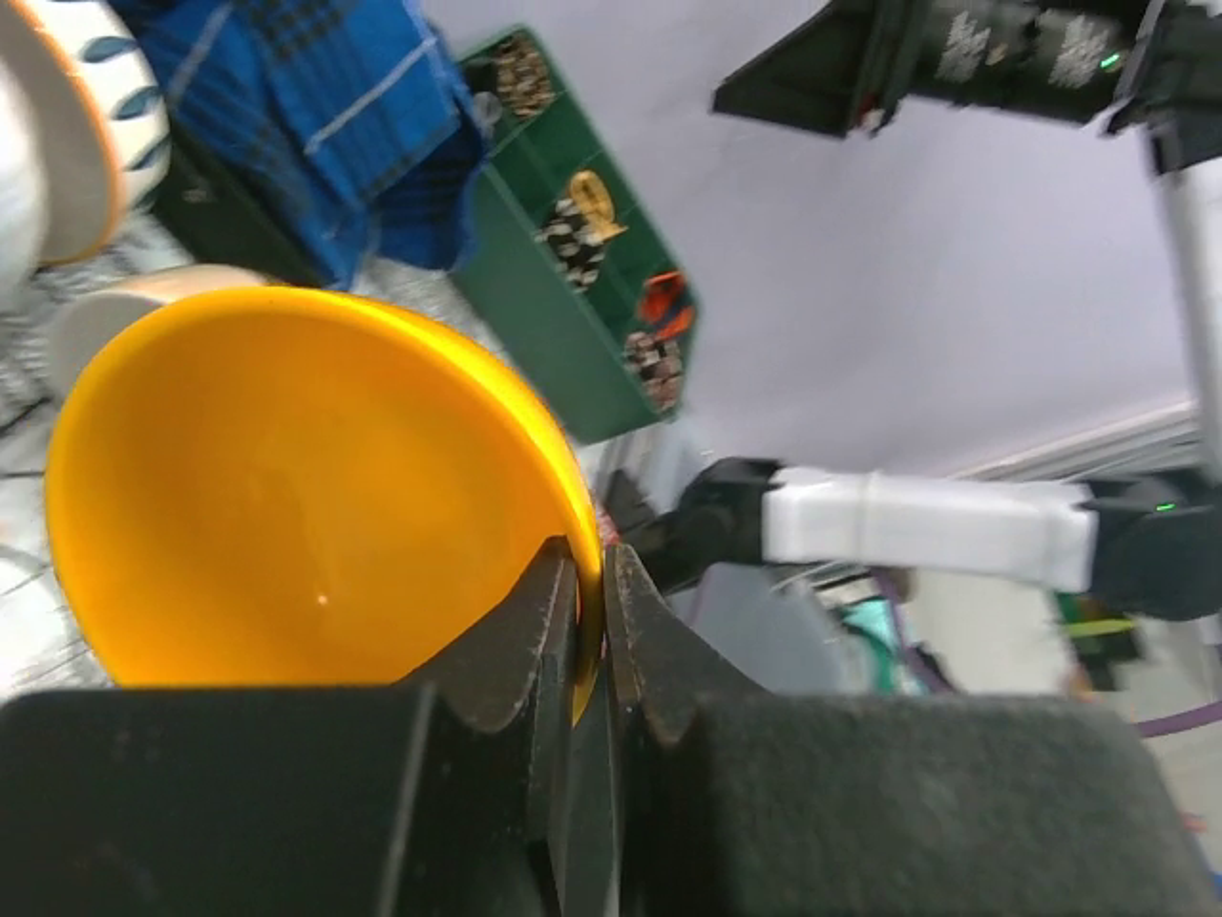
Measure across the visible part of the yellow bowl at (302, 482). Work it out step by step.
Physical size ~ 10.2 cm
Edge pixels: (46, 477), (593, 507)
Size in the image = sqrt((593 - 46)**2 + (507 - 477)**2) = 548 px
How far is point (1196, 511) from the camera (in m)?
0.402
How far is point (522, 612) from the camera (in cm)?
10.3
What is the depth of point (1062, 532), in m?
0.438
